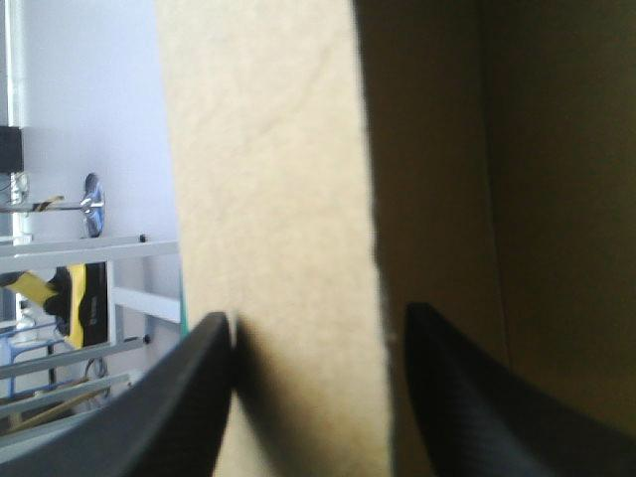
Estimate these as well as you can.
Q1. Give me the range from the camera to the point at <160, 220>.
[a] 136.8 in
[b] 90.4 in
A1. b

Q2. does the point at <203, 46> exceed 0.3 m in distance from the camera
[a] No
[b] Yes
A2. a

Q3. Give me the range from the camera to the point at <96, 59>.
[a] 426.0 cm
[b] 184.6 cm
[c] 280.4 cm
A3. c

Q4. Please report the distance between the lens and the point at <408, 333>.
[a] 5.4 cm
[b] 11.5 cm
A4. b

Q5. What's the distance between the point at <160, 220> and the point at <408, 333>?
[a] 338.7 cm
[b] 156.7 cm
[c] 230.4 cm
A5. c

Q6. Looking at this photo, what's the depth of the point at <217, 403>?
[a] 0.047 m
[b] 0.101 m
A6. b

